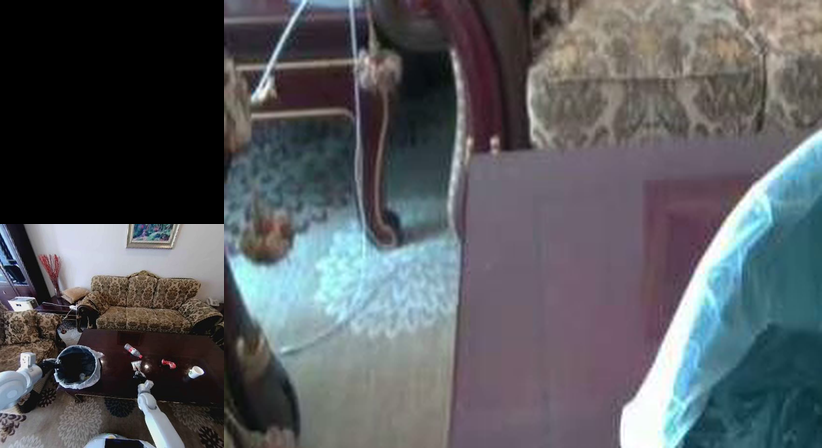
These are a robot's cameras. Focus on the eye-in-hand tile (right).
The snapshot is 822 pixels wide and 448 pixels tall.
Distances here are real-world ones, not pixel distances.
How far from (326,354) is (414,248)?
296 millimetres

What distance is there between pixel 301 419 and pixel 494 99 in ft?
2.089

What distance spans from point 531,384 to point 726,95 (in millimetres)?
839

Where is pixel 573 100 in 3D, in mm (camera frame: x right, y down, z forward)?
(110, -192, 1347)

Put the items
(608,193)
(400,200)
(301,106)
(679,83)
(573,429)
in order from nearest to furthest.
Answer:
(573,429), (608,193), (679,83), (301,106), (400,200)

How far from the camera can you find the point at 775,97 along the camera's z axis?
52.53 inches

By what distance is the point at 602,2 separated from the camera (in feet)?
4.864

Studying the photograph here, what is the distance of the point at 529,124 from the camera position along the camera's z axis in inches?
54.93

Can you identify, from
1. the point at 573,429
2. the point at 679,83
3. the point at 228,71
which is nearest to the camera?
the point at 573,429

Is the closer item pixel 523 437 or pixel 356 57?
pixel 523 437

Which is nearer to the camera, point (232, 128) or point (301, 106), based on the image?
point (232, 128)

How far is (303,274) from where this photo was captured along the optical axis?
163.8 cm

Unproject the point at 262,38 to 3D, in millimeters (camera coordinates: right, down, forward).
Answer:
(-539, -289, 1438)

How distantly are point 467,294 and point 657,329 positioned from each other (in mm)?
237

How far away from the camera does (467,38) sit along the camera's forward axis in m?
1.343

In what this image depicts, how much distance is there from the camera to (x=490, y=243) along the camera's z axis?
0.868m

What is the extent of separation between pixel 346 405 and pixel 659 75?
0.832 metres

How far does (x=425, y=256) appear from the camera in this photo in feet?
5.324

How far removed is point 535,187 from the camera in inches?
37.42

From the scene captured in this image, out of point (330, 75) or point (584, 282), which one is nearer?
point (584, 282)

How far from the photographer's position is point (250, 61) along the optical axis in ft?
4.762

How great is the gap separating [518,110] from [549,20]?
168mm

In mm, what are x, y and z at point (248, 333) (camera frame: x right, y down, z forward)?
(-441, 136, 1092)
